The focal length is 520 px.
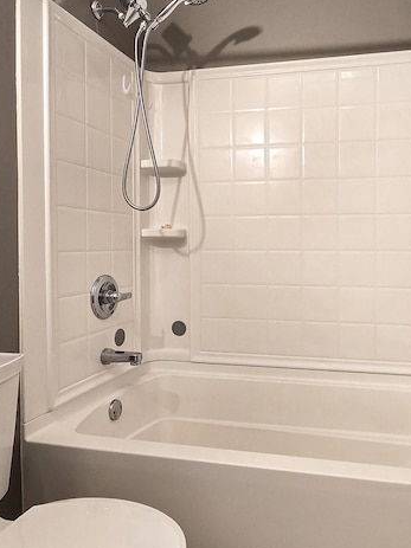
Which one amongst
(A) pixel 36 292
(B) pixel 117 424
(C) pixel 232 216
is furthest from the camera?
(C) pixel 232 216

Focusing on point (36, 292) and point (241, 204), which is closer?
point (36, 292)

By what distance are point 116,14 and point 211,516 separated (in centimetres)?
181

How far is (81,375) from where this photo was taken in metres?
1.87

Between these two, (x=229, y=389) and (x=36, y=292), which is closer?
(x=36, y=292)

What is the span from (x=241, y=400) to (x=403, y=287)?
0.83 meters

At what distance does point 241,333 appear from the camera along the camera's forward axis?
92.5 inches

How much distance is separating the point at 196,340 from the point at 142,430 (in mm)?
467

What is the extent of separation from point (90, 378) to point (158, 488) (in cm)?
56

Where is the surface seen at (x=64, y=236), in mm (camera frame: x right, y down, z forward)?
(-478, -131, 1774)

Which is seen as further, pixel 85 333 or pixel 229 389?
pixel 229 389

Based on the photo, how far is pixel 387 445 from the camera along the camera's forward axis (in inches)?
80.5

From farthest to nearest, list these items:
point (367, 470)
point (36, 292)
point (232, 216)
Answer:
point (232, 216), point (36, 292), point (367, 470)

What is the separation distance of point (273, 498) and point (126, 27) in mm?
1923

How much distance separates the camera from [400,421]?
2087mm

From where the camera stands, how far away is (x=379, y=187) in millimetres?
2154

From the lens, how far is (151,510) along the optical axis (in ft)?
3.96

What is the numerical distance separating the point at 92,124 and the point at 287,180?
0.85 metres

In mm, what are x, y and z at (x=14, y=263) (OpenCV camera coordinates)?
(-568, -34, 1562)

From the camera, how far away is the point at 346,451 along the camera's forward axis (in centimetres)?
207

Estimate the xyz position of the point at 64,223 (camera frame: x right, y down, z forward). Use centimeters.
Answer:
(-48, -17, 177)

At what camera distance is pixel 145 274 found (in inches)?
93.9

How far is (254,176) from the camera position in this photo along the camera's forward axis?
2294mm
